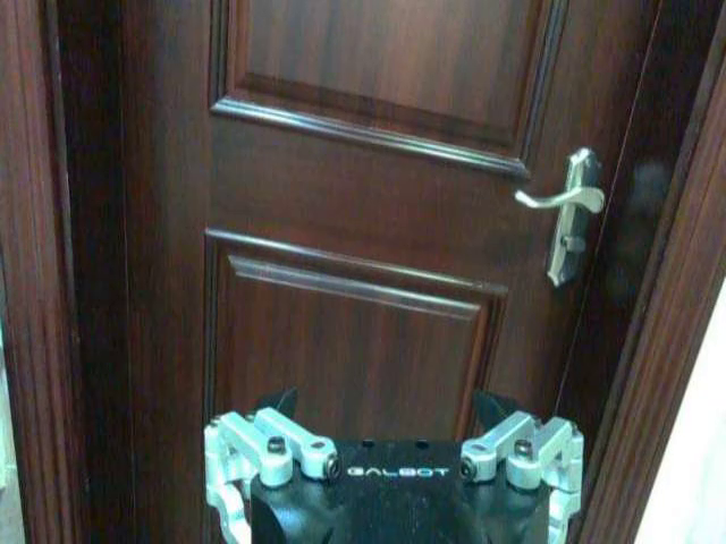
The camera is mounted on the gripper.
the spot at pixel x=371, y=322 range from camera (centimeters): 57
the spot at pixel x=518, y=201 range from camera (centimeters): 48
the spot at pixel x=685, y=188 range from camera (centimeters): 41
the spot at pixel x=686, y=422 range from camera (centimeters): 49
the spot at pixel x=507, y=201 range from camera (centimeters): 53
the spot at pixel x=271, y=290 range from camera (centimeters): 56
